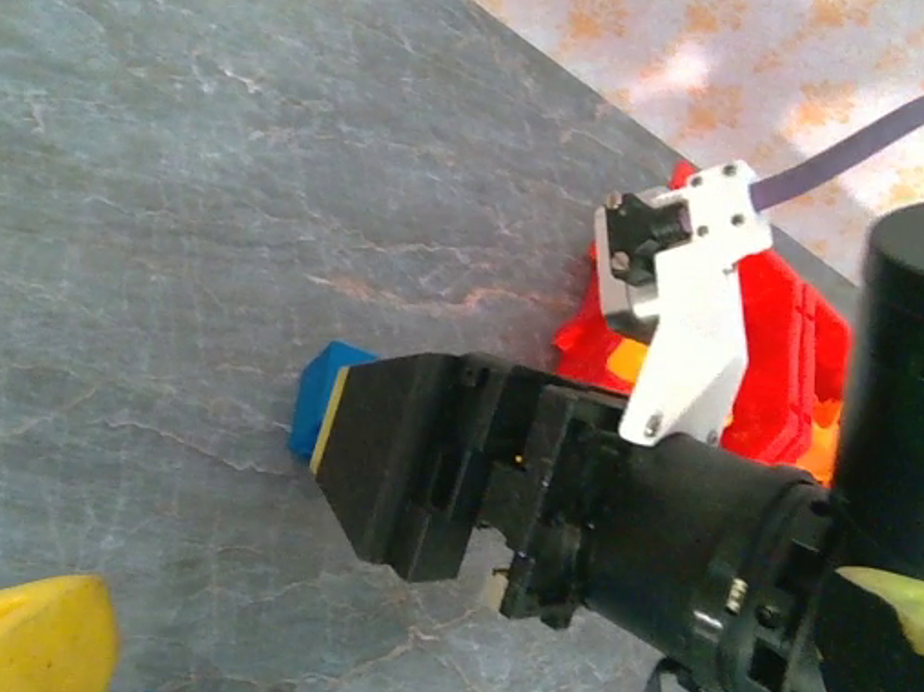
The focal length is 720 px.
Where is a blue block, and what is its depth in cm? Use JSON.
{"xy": [318, 379], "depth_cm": 29.6}
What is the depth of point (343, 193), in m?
0.381
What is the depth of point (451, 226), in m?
0.418
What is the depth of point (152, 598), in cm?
24.5
